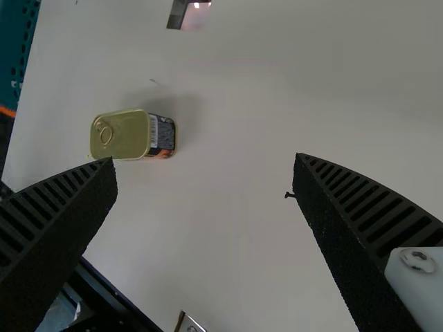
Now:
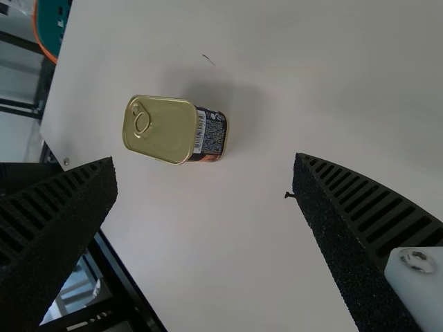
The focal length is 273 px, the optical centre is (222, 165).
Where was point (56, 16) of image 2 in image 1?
[9, 77]
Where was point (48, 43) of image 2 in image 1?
[4, 101]
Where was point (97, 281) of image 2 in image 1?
[77, 305]
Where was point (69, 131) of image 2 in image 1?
[35, 170]
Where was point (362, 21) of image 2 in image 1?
[254, 36]
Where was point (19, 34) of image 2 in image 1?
out of view
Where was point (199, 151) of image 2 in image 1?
[155, 146]
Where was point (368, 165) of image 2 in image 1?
[277, 128]
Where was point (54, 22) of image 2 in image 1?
[8, 81]
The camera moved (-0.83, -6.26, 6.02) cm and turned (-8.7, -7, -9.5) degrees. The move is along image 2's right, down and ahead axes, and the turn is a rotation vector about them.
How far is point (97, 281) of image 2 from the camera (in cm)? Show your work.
Match in image 1: (77, 305)
Lens distortion: small
Without the rotation = (77, 305) rotated by (8.7, 7, 9.5) degrees = (109, 230)
Shift in y = 230 - 281 = -51 px
Pixels from centre = 230 - 165 = 65 px
Depth = (focal length × move down - pixels from centre × move ahead) / shift = (273 × (-6.26) - 65 × 6.02) / (-51) = (-1708.98 - 391.3) / (-51) = -2100.28 / (-51) = 41.2 cm
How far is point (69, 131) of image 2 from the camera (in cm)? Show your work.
Match in image 1: (35, 170)
Lens distortion: small
Without the rotation = (35, 170) rotated by (8.7, 7, 9.5) degrees = (83, 103)
Shift in y = 103 - 131 = -28 px
Pixels from centre = 103 - 165 = -62 px
Depth = (focal length × move down - pixels from centre × move ahead) / shift = (273 × (-6.26) - (-62) × 6.02) / (-28) = (-1708.98 - (-373.24)) / (-28) = -1335.74 / (-28) = 47.7 cm
